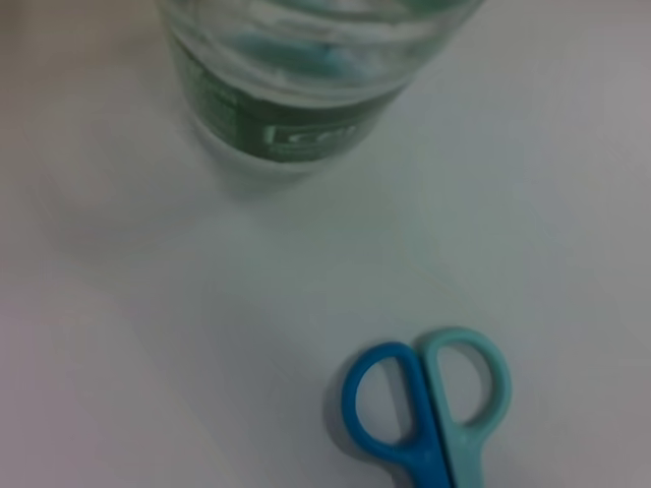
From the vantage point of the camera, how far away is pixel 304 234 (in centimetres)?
19.2

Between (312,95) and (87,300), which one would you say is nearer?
(312,95)

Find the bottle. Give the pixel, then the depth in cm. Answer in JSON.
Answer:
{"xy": [296, 82], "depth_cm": 10.4}

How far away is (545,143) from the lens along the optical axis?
0.667 feet

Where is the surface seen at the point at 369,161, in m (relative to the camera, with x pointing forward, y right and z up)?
(0.196, 0.016, 0.027)

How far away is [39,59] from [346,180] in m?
0.10

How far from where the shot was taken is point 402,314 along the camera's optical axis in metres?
0.19

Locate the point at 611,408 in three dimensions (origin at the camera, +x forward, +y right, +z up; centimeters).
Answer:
(20.0, 9.4, -5.2)

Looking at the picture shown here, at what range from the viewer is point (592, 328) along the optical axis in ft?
0.66

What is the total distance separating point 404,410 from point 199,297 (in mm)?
72

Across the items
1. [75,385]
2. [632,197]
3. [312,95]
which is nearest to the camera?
[312,95]

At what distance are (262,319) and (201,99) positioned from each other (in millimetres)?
75

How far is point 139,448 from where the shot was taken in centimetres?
18.3

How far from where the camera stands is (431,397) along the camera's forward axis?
7.54 inches

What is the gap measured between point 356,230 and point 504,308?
0.05m

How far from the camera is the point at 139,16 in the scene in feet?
0.63

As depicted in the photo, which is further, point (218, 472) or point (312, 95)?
point (218, 472)

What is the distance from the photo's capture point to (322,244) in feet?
0.63
